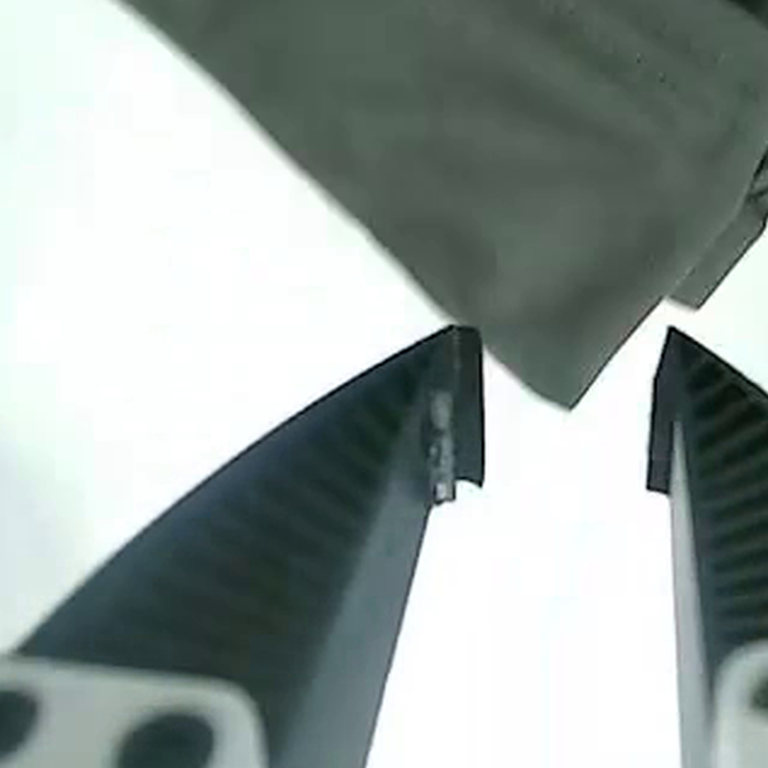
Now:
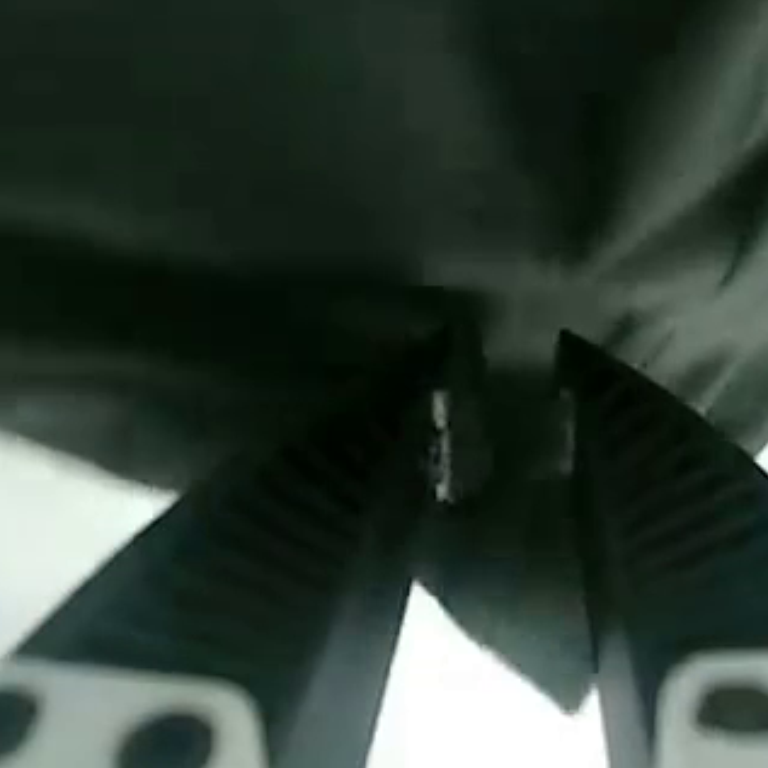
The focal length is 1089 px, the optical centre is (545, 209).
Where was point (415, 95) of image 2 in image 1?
out of view
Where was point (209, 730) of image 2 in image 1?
on the gripper
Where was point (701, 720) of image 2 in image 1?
on the gripper
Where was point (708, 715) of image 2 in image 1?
on the gripper
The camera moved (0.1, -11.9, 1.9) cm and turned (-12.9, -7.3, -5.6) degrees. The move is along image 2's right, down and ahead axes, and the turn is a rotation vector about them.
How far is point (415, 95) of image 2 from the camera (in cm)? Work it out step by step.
Match in image 1: out of view, so can't triangulate
Depth by eye: about 14.3 cm
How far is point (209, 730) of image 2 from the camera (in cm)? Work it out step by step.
Match in image 1: it moves with the camera, so can't triangulate
Depth by eye: about 7.1 cm
